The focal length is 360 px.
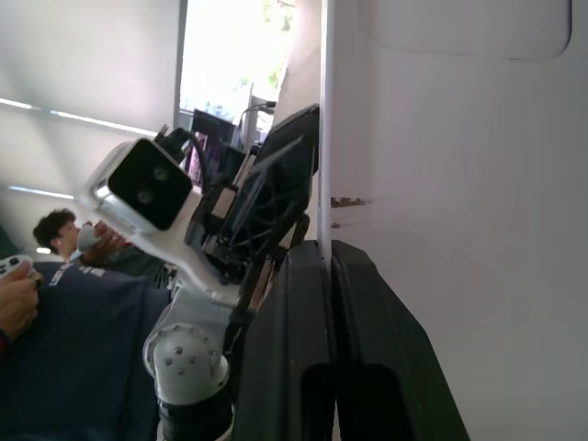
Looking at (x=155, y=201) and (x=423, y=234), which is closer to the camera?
(x=423, y=234)

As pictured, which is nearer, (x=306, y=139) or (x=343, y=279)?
(x=343, y=279)

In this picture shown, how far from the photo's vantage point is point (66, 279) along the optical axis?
0.934m

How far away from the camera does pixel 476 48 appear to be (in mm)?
136

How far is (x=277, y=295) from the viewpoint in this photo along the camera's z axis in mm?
71

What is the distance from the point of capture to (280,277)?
0.077 metres

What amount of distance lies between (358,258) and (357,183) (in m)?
0.042

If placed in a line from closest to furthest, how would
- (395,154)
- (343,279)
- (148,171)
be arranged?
1. (343,279)
2. (395,154)
3. (148,171)

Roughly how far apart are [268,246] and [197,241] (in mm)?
45

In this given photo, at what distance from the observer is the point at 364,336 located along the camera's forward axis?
0.063 meters

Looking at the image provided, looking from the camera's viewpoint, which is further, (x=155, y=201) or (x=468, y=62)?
(x=155, y=201)

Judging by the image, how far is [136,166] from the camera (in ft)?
0.604

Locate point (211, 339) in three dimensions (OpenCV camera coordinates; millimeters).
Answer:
(-58, 90, 272)

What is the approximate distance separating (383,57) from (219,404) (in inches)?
10.76

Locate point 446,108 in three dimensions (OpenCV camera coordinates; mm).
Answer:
(56, -39, 128)

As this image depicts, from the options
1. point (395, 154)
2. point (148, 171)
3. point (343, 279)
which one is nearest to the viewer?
point (343, 279)

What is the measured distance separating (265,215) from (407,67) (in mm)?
76

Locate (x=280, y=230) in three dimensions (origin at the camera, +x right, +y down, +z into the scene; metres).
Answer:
(-0.004, 0.004, 0.152)

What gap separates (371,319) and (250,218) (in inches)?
3.78

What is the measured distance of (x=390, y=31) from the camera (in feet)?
0.416

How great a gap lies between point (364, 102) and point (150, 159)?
0.120m

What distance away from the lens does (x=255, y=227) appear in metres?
0.157

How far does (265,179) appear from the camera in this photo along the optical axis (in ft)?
0.446
